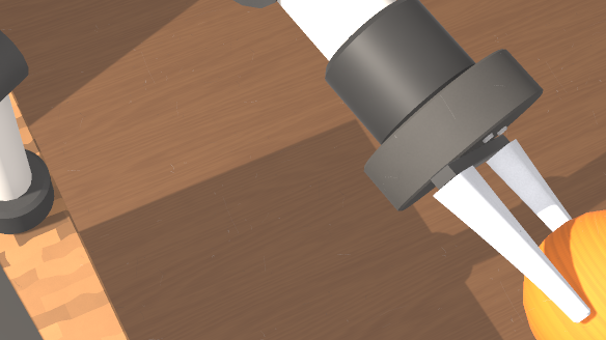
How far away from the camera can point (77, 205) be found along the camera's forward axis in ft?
4.985

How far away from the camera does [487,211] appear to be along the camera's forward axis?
1.188 feet

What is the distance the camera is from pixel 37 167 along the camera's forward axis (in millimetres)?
777

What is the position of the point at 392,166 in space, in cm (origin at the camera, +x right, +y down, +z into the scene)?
(3.7, -0.1, 39.9)

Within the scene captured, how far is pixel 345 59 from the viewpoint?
0.411 metres

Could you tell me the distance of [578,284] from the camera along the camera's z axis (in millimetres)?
380

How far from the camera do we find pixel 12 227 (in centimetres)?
76.8

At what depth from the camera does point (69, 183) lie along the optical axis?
5.048ft

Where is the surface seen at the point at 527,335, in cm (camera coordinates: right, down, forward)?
(34.5, 25.5, 148.2)

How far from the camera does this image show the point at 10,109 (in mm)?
684

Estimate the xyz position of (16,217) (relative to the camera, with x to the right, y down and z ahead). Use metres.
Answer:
(-0.231, 0.038, 0.755)

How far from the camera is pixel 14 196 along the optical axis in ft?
2.479
